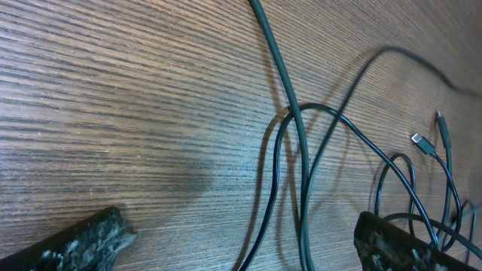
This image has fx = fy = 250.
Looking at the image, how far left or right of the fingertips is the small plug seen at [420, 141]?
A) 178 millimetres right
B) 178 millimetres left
A)
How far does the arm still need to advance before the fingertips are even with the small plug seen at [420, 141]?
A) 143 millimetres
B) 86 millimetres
A)
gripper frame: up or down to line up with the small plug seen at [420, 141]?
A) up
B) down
B)
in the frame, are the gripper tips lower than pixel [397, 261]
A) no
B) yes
A)
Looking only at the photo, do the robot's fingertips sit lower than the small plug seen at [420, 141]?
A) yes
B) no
A)
